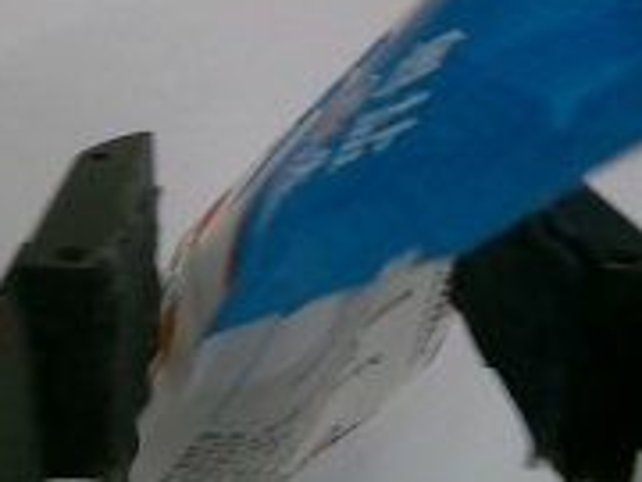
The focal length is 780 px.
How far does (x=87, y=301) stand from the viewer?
7.4cm

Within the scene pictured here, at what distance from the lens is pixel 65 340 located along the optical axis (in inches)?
2.95

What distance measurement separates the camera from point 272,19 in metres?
0.292

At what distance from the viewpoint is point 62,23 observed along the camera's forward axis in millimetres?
258

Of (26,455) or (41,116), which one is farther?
(41,116)

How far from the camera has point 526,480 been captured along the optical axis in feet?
0.773

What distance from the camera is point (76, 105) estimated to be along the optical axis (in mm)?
243

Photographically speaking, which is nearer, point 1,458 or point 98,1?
point 1,458

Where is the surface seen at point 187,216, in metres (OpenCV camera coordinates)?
(-0.042, -0.008, 0.238)

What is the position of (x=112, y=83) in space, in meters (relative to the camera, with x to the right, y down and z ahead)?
(-0.070, -0.053, 0.252)

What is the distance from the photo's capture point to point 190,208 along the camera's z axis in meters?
0.239

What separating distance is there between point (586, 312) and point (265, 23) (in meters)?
0.234

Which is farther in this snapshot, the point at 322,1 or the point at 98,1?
the point at 322,1

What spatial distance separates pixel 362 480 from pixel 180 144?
0.116 meters

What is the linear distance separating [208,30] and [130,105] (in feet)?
0.159

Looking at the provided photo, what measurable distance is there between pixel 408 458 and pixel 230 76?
139 millimetres

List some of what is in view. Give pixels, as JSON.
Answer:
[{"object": "pouch", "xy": [476, 187]}]

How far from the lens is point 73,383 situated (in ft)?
0.251
